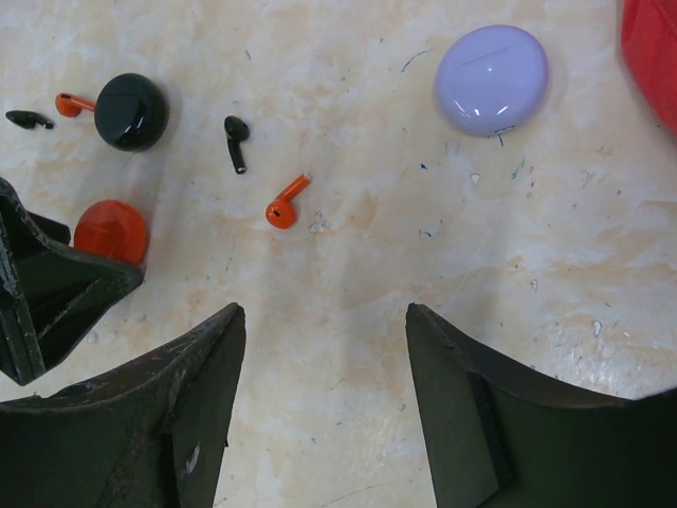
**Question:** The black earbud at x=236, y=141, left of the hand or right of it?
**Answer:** left

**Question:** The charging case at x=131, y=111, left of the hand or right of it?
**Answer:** left

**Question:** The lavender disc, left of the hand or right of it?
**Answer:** right

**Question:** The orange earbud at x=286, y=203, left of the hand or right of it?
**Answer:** left

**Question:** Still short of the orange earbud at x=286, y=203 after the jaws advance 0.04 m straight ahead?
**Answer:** yes

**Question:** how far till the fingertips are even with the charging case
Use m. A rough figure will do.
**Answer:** 0.15 m

